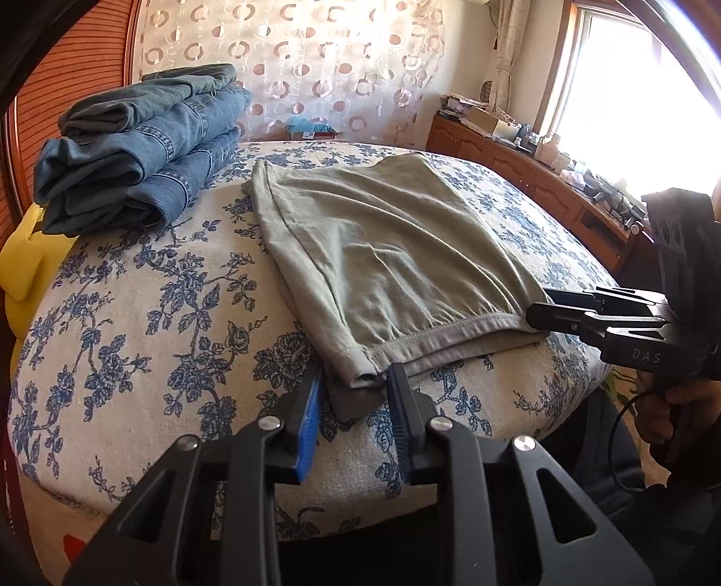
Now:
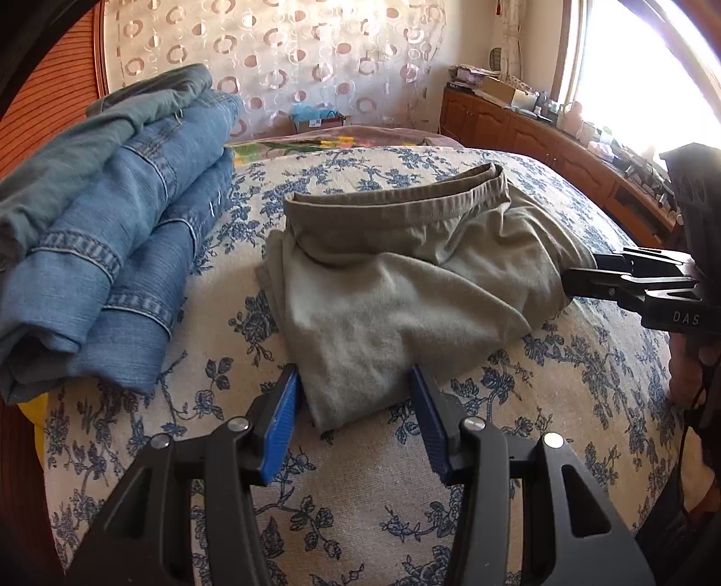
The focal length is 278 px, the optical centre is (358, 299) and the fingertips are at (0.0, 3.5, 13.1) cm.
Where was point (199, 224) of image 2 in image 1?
[215, 159]
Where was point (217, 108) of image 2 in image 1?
[236, 95]
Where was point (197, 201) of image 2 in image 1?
[216, 146]
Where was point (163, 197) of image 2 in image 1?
[200, 134]
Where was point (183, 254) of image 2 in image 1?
[204, 167]
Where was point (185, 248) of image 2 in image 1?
[206, 165]
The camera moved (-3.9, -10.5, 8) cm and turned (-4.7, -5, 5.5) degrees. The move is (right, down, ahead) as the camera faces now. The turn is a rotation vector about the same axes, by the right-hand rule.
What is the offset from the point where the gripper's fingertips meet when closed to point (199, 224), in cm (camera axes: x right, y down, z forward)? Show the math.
Match in image 1: (215, 159)
Lens distortion: too large to triangulate
Estimated depth ≈ 16.3 cm
Right of the camera ≈ -10.8 cm
Down from the camera ≈ -5.1 cm
Offset = (right, down, depth) − fingertips = (-10.8, -5.1, 16.3) − (0.0, 3.5, 13.1) = (-10.8, -8.6, 3.2) cm
Is that point where the fingertips would close? no
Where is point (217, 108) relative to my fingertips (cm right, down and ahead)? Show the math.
Match in image 1: (236, 95)
Lens distortion: too large to triangulate
Estimated depth ≈ 17.3 cm
Right of the camera ≈ -12.1 cm
Down from the camera ≈ -16.4 cm
Offset = (right, down, depth) − fingertips = (-12.1, -16.4, 17.3) − (0.0, 3.5, 13.1) = (-12.1, -19.9, 4.2) cm
Is that point where the fingertips would close? no
